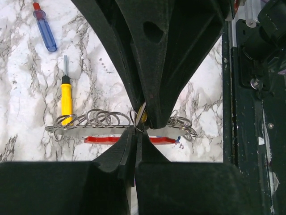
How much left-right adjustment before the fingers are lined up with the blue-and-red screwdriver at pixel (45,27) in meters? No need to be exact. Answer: 0.20 meters to the left.
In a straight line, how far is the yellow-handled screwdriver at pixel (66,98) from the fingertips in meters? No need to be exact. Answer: 0.22 meters.
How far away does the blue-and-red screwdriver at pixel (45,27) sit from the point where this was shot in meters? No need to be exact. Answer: 0.35 meters.
